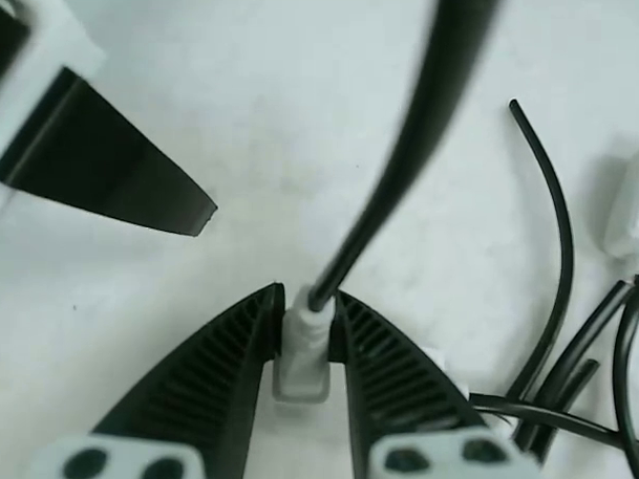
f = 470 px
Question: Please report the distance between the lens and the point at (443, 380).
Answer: 9.4cm

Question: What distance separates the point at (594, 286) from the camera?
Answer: 15.9cm

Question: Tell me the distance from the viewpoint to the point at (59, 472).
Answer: 6.9cm

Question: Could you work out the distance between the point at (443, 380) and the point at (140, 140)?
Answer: 8.3cm

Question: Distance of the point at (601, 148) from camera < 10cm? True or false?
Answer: False

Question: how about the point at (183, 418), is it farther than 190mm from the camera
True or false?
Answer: False

